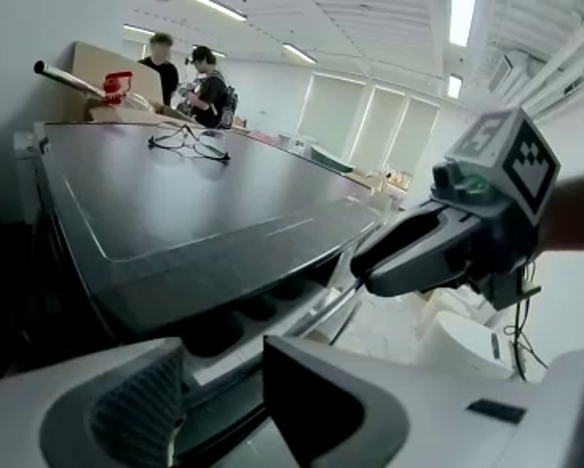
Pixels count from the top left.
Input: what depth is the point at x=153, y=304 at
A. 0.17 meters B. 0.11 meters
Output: B. 0.11 meters
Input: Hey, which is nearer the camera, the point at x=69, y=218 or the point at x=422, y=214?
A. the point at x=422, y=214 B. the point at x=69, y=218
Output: B. the point at x=69, y=218
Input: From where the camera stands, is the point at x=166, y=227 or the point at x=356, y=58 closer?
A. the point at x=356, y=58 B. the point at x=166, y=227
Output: B. the point at x=166, y=227
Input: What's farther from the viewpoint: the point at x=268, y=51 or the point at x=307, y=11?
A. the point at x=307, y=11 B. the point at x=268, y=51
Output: B. the point at x=268, y=51
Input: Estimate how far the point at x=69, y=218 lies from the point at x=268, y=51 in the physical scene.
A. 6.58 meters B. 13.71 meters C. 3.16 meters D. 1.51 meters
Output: A. 6.58 meters
